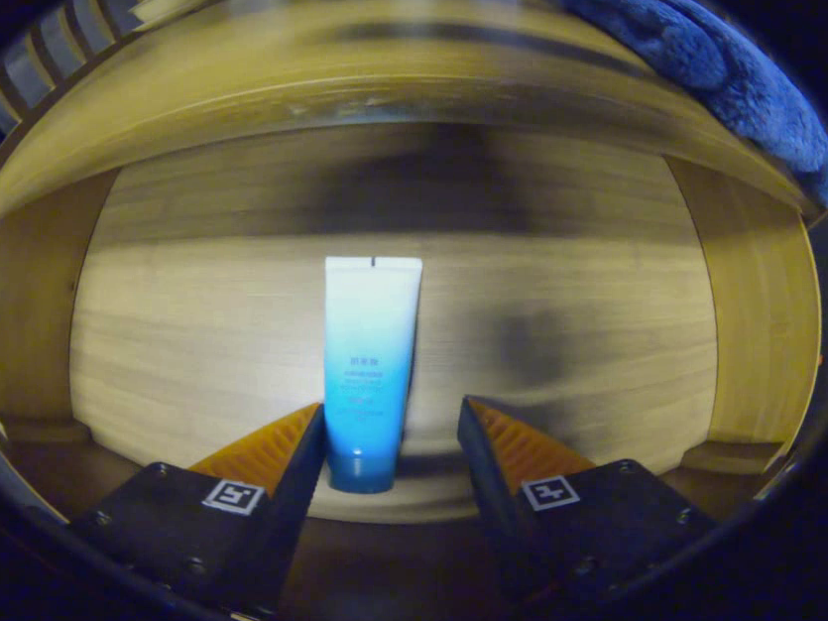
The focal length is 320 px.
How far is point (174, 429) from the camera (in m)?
0.14
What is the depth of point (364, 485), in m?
0.12
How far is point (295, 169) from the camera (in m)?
0.19
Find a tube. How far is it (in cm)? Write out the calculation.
Pixel: (371, 364)
Opposite edges: (324, 374), (411, 376)
Apparent size = sqrt((411 - 324)^2 + (376 - 374)^2) = 87 px
Actual size: about 3.6 cm
Distance = focal length * actual size / apparent size = 320 * 3.6 / 87 = 13.2 cm
